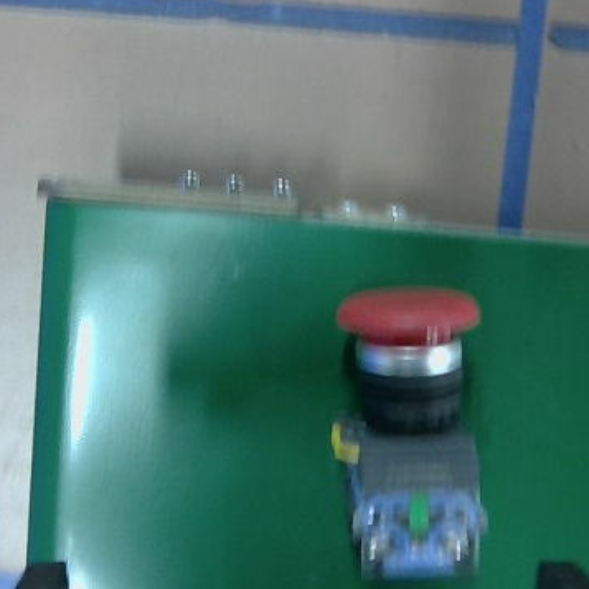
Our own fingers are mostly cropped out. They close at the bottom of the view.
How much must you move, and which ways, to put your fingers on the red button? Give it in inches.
1.2 inches right / 1.8 inches up / 2.9 inches forward
